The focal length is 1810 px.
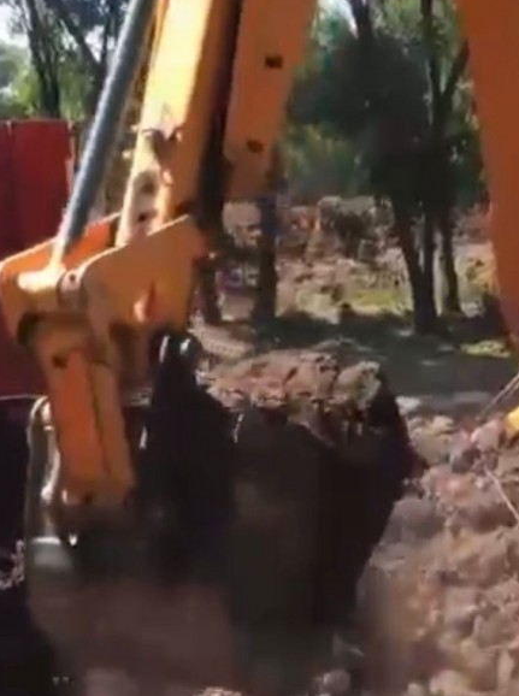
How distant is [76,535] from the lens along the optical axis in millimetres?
3652

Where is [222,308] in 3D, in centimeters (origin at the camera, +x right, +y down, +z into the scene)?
(-42, -44, 2059)

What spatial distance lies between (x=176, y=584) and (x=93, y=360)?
526mm

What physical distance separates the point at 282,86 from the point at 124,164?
0.39 metres

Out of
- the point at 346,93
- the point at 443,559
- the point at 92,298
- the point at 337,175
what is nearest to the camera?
the point at 92,298

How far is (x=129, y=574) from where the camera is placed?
3.66 meters

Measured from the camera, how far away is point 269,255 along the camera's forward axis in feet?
65.6

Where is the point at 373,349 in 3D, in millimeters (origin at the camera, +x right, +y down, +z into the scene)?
(1106, 17, 17543)

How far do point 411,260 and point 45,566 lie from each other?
51.5 feet

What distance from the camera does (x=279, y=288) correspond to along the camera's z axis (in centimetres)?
2314

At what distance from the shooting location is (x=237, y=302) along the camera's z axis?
21690 millimetres

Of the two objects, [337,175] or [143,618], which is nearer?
[143,618]

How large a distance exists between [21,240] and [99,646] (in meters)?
2.41

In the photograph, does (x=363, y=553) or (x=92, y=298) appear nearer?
(x=92, y=298)

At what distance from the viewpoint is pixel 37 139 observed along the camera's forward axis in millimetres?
5908

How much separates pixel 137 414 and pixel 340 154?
1764 centimetres

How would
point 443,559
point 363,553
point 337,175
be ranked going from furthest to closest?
point 337,175
point 443,559
point 363,553

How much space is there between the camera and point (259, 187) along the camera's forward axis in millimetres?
3946

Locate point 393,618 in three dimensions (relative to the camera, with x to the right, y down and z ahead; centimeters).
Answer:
(35, 72, 478)

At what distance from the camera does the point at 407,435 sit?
14.5 feet

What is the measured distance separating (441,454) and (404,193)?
12147 millimetres

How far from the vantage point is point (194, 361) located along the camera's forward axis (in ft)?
12.3
